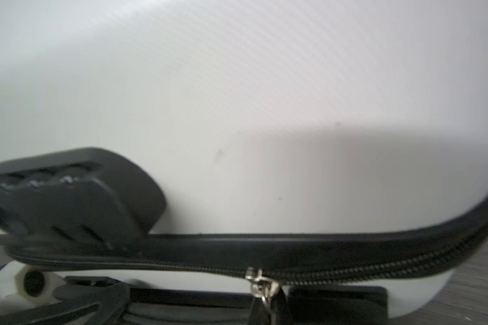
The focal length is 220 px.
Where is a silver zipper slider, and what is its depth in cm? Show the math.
Position in the image: (265, 286)
Edge pixels: (247, 271), (273, 296)
Span in the image = √((273 - 247)² + (296 - 271)²) = 36 px
Real span ≈ 1.4 cm
Distance from the camera = focal length · real span / span in the image = 220 · 1.4 / 36 = 8.6 cm
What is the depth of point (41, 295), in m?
0.151
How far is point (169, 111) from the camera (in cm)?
5.3
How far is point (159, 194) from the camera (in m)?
0.071
